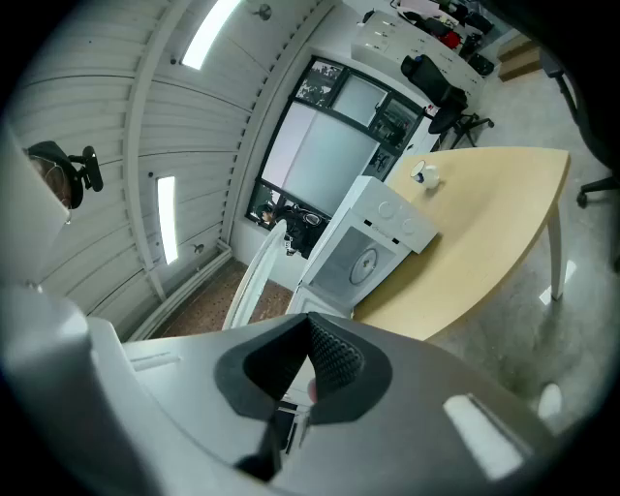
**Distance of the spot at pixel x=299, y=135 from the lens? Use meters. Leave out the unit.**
2.39

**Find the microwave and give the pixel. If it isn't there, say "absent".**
x=373, y=246

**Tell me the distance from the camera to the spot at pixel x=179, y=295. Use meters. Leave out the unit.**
2.17

